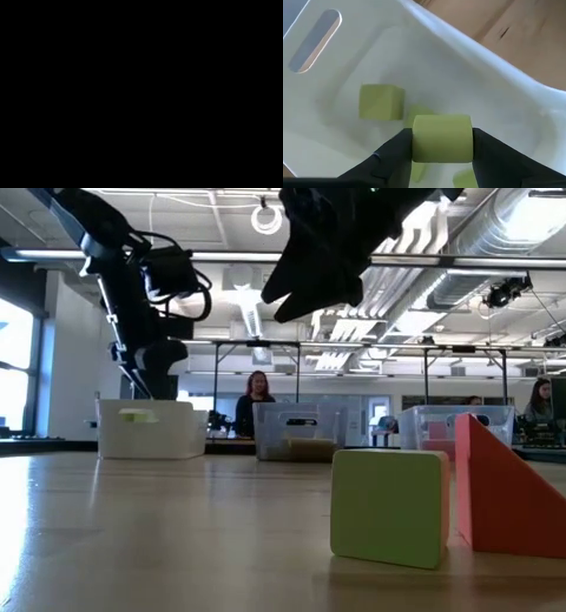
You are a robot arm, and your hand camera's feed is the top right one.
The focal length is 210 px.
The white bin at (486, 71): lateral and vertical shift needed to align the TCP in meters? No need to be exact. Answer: right by 0.04, up by 0.02
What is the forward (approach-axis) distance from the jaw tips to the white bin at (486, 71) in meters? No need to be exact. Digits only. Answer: 0.07
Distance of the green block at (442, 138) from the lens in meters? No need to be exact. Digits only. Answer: 0.09
